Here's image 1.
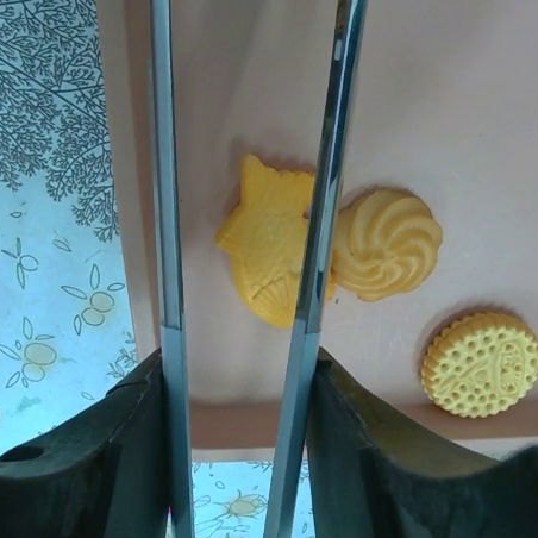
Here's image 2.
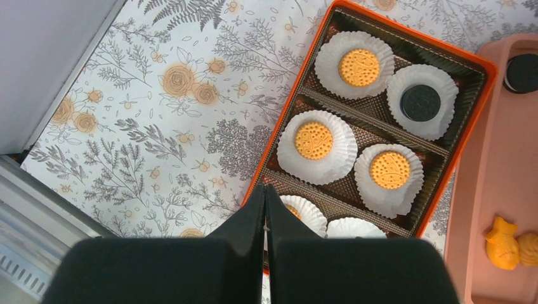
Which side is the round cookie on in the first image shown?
right
